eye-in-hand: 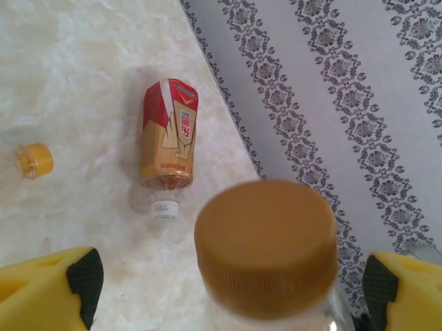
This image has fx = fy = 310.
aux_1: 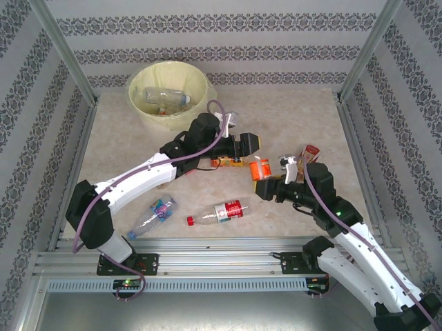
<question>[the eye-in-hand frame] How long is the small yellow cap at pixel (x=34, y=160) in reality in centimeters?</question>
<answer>3</answer>
